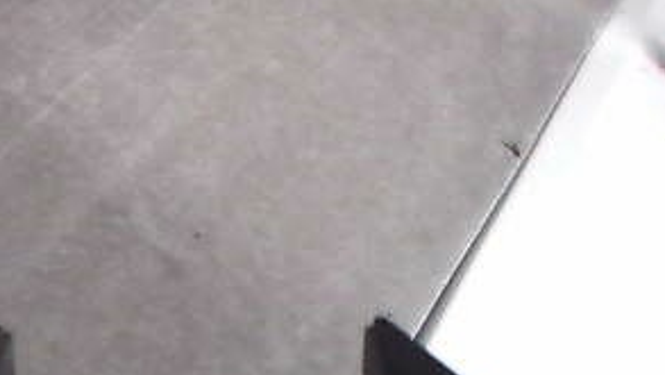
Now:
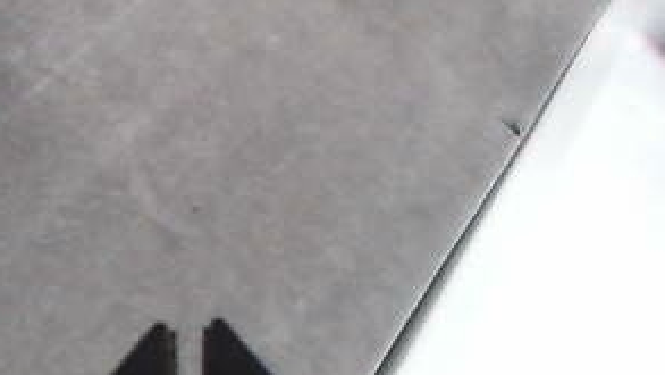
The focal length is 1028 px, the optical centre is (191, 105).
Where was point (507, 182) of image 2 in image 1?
[508, 204]
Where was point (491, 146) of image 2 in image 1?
[491, 167]
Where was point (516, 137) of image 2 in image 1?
[516, 158]
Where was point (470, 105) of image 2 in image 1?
[470, 128]
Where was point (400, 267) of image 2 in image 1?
[402, 290]
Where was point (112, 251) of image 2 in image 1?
[114, 278]
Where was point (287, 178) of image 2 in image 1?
[288, 203]
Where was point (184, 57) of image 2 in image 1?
[185, 84]
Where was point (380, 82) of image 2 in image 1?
[379, 106]
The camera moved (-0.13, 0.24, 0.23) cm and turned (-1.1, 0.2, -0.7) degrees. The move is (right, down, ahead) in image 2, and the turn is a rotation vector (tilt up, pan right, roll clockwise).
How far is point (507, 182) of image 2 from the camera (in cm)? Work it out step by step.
In image 1: (508, 204)
Lens distortion: small
With the camera's turn undone = (508, 204) rotated by (1.1, -0.2, 0.7) degrees = (502, 188)
Parallax in y = 188 - 182 = 6 px, too small to triangulate
Estimated depth ≈ 40.3 cm
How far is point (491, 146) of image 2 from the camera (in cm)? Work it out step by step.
In image 1: (491, 167)
Lens distortion: small
With the camera's turn undone = (491, 167) rotated by (1.1, -0.2, 0.7) degrees = (486, 151)
Parallax in x = 486 - 491 = -5 px, too small to triangulate
Estimated depth ≈ 40.8 cm
